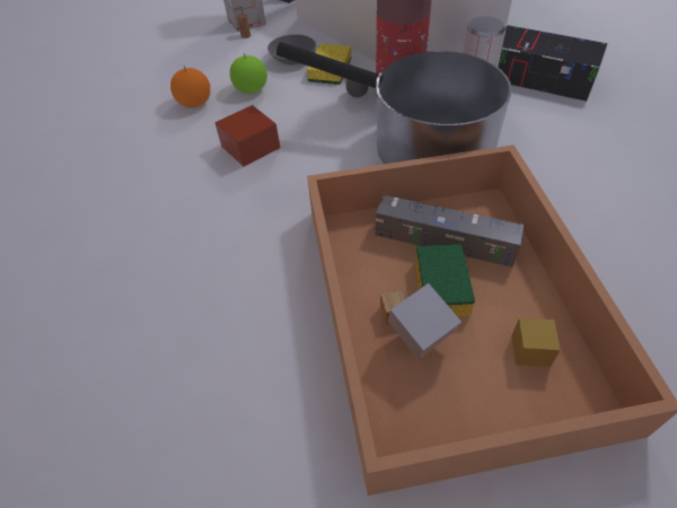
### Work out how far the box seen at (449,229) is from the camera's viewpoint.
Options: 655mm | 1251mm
655mm

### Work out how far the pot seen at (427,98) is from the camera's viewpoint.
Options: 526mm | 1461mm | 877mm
877mm

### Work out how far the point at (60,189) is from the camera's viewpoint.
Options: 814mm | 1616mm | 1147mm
814mm

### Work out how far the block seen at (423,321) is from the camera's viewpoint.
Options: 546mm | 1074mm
546mm

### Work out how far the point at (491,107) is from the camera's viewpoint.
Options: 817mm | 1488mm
817mm

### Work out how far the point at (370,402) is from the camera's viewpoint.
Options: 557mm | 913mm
557mm

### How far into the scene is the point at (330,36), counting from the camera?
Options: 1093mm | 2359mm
1093mm

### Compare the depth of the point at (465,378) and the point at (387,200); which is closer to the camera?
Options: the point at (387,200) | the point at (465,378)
the point at (465,378)

